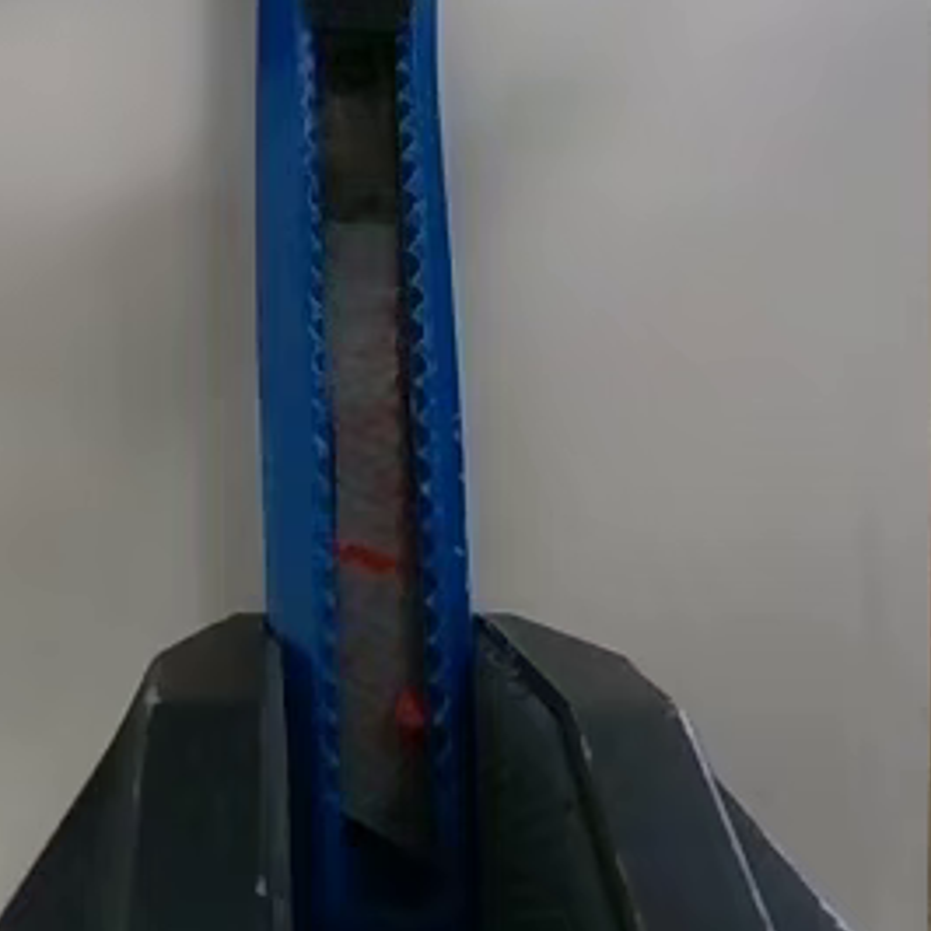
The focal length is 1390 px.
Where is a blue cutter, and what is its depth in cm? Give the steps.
Position in the image: (362, 393)
Endpoints: (265, 427), (461, 418)
Span in pixels = √((461 − 265)² + (427 − 418)²) = 196 px
Physical span ≈ 1.4 cm
Distance = focal length × physical span ÷ span in pixels = 1390 × 1.4 ÷ 196 = 9.9 cm
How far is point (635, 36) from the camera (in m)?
0.123
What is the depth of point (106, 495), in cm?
10.7
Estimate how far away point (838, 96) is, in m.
0.126
